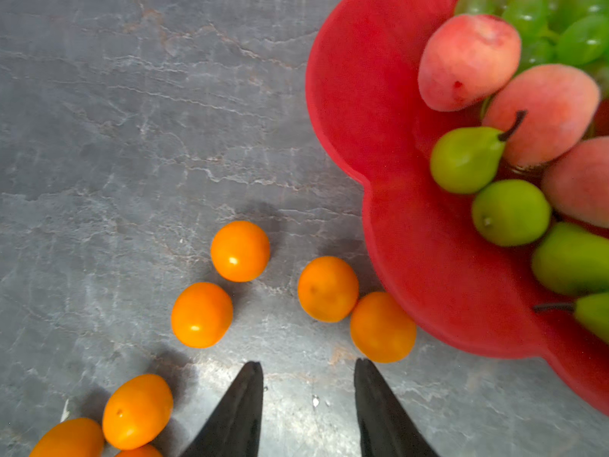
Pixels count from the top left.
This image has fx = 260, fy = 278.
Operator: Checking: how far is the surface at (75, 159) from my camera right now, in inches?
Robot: 7.3 inches
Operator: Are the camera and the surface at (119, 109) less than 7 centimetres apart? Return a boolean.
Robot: false
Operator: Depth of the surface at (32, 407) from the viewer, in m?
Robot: 0.171 metres
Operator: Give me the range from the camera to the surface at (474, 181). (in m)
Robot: 0.128 metres
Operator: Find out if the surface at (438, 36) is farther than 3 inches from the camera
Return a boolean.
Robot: true
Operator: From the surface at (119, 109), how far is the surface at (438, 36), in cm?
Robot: 20.8 centimetres
